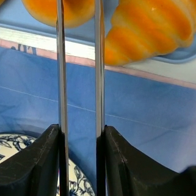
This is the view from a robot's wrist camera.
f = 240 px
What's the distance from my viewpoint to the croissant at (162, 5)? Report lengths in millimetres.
Its depth is about 206 millimetres.

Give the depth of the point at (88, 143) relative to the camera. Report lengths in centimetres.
Roughly 27.9 centimetres.

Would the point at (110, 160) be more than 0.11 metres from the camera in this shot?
nope

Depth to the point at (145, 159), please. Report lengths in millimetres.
Looks like 86 millimetres.

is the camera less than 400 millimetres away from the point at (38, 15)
yep

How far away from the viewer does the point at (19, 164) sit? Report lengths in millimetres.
84 millimetres.

